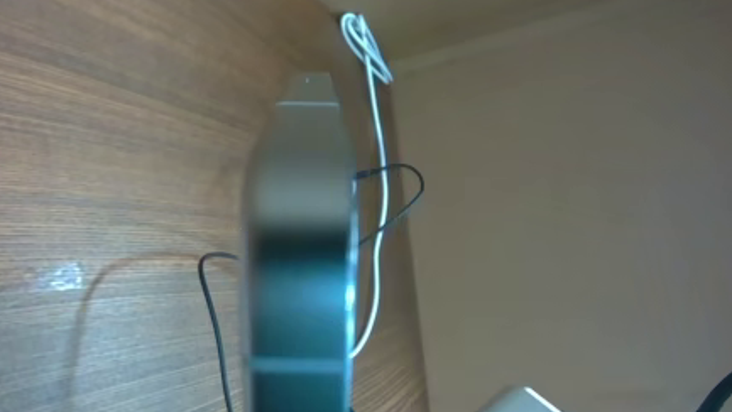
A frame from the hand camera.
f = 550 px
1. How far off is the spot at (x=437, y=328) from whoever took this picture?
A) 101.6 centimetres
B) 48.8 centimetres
A
